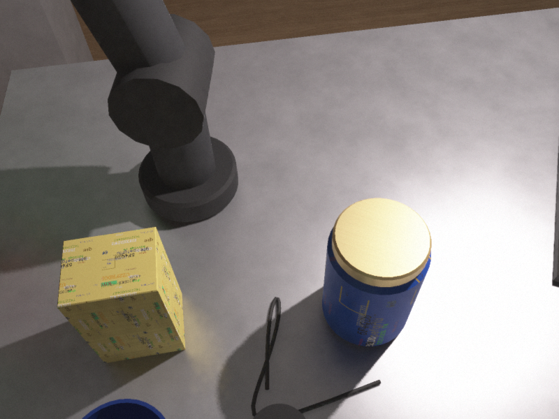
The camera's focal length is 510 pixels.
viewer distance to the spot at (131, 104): 18 inches
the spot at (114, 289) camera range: 16 inches
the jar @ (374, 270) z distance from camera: 16 inches
